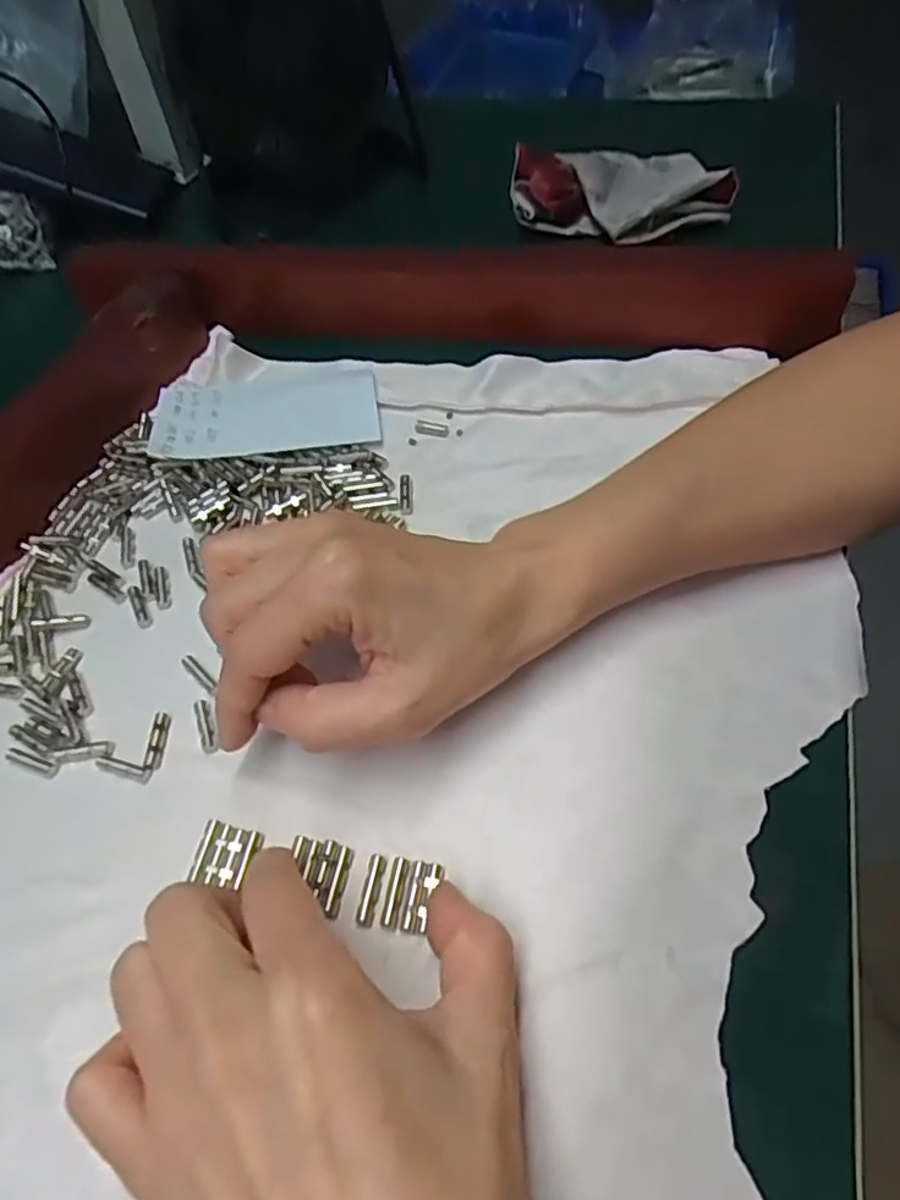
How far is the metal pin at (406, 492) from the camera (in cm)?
31.2
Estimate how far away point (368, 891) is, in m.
0.22
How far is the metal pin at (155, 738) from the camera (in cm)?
25.5
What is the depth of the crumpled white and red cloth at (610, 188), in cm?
42.0
